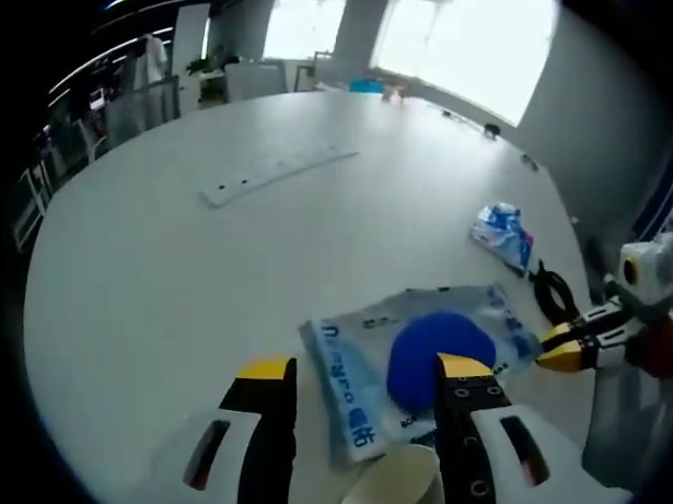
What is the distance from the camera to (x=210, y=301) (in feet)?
0.585

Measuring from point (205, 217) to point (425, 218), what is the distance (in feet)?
0.937

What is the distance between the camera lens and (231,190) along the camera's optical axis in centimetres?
28.5

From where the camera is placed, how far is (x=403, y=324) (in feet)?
0.584

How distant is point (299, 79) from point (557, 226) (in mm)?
3057

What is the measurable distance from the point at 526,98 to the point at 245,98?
2245mm

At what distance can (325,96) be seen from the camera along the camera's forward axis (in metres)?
0.815

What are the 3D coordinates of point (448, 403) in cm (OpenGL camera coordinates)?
(4.0, -5.6, -6.5)

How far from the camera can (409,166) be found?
1.359 ft

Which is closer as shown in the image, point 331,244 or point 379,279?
point 379,279

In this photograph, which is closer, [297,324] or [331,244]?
[297,324]

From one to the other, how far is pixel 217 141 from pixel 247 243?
321 millimetres

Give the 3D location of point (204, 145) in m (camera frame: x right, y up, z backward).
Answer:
(-0.273, 0.215, -0.381)

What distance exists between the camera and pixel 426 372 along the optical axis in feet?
0.488

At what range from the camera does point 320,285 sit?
206mm

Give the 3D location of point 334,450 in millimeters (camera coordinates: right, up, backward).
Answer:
(-5, -133, -114)

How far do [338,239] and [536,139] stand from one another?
90.46 inches

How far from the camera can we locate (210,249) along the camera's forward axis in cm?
21.6

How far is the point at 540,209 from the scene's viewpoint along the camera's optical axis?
0.457 m

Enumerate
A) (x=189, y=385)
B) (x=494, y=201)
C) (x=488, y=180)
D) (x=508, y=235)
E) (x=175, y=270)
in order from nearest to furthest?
(x=189, y=385) → (x=175, y=270) → (x=508, y=235) → (x=494, y=201) → (x=488, y=180)

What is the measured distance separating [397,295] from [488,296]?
11.1 cm

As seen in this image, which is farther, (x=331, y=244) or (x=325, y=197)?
(x=325, y=197)

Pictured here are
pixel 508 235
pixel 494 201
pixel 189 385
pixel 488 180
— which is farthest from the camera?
pixel 488 180
